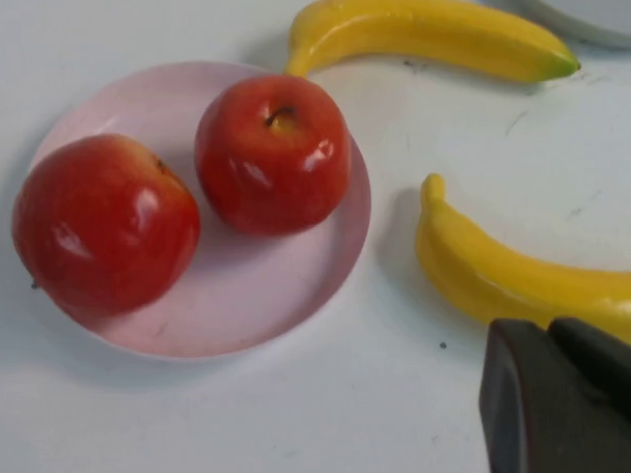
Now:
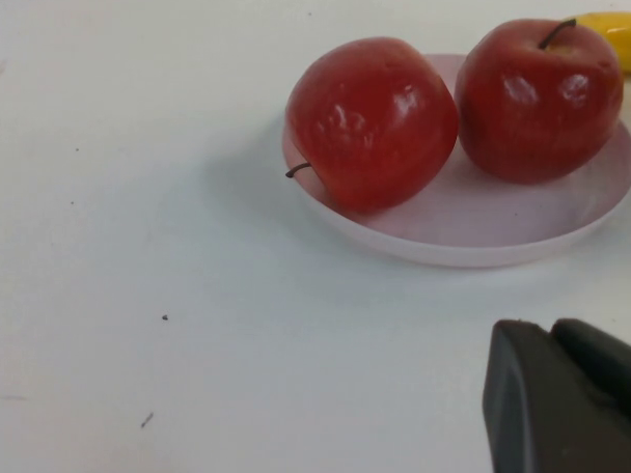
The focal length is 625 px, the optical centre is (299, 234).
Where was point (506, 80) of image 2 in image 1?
[237, 166]
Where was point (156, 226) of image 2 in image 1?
out of view
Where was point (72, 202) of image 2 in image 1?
out of view
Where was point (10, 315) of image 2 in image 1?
out of view
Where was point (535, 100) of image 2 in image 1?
[268, 185]
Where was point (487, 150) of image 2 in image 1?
[238, 219]
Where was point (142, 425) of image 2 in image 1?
out of view
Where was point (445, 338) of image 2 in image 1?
[221, 418]
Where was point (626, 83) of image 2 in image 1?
[377, 62]
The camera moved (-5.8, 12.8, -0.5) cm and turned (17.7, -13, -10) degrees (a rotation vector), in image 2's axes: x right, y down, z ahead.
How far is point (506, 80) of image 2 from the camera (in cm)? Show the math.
Same point in image 1: (237, 166)
Lens distortion: small
With the camera's turn undone = (237, 166) rotated by (-17.7, 13, 10) degrees = (376, 364)
Shift in y = 364 - 80 = 284 px
Pixels from centre = 364 - 234 = 130 px
Depth = (focal length * move down - pixels from centre * move ahead) / shift = (625 * 12.8 - 130 * (-0.5)) / 284 = (8000 - (-65)) / 284 = 8065 / 284 = 28.4 cm
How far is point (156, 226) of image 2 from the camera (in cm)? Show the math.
Same point in image 1: out of view, so can't triangulate
Estimated depth: about 33.4 cm
